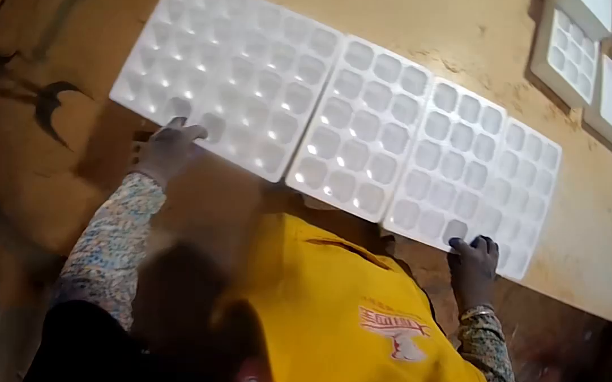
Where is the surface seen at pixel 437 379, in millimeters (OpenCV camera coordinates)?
(109, 152, 232)

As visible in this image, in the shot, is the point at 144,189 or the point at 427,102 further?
the point at 427,102

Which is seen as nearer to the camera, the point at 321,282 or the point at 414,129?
the point at 321,282

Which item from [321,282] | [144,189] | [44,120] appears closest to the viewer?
[321,282]

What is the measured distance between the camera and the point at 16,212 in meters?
1.134

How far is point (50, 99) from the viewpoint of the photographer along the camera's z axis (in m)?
1.221

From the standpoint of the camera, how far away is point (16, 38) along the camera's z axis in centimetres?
107.9

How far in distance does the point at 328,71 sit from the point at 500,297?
5.218 feet

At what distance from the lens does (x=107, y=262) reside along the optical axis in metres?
0.362

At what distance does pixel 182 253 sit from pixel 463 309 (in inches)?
45.28

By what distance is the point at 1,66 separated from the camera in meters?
1.106

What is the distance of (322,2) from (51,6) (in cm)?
136.4

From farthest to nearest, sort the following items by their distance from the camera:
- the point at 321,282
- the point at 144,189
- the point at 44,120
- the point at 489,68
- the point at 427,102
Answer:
1. the point at 44,120
2. the point at 489,68
3. the point at 427,102
4. the point at 144,189
5. the point at 321,282

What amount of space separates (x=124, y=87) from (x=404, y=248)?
1.157 meters

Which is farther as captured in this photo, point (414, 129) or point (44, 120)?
point (44, 120)

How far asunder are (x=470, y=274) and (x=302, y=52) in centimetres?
49.9

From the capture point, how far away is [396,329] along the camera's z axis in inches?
12.44

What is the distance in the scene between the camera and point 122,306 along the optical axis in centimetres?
33.8

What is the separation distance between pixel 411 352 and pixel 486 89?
60.3 cm

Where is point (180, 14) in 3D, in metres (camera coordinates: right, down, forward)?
(-0.238, -0.341, 0.583)

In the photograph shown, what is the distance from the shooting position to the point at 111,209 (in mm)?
413

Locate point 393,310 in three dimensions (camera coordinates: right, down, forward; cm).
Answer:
(9.9, 13.2, 35.8)

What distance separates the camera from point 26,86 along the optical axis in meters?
1.165
